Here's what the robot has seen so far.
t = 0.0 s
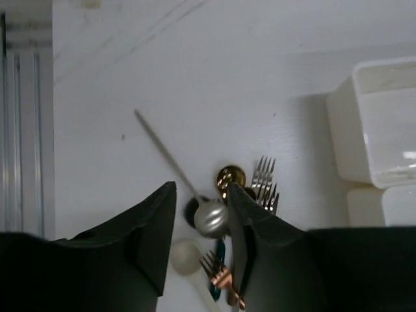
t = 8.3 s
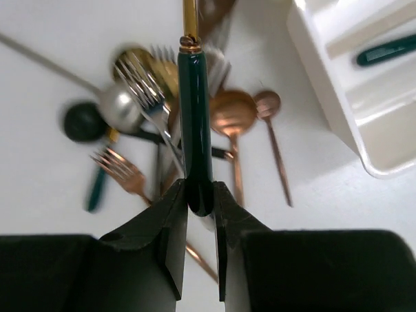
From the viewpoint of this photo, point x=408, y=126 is 219 millimeters away.
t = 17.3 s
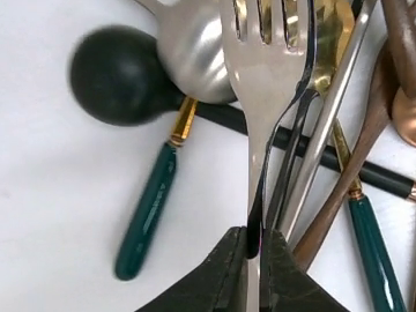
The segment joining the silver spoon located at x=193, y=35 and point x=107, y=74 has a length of 42 millimeters.
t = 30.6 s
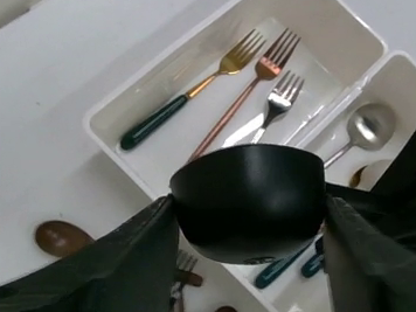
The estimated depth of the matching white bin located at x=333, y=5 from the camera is 445 millimeters.
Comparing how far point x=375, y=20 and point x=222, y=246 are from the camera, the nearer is point x=222, y=246.
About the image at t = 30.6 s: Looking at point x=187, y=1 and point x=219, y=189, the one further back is point x=187, y=1.
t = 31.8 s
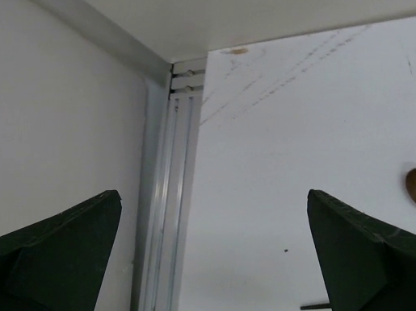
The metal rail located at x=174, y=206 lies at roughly 512 millimeters from the camera.
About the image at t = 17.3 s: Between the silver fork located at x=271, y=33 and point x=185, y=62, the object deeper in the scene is point x=185, y=62.
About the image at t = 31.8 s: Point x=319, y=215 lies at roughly 128 millimeters from the camera.
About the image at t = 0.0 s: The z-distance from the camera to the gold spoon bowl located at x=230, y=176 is 342 millimeters.
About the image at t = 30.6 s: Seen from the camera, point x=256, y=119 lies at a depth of 493 millimeters.
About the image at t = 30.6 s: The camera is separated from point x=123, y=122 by 445 millimeters.
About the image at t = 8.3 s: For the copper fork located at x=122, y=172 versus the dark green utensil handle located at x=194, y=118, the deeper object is the copper fork.
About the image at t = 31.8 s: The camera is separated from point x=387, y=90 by 379 millimeters.
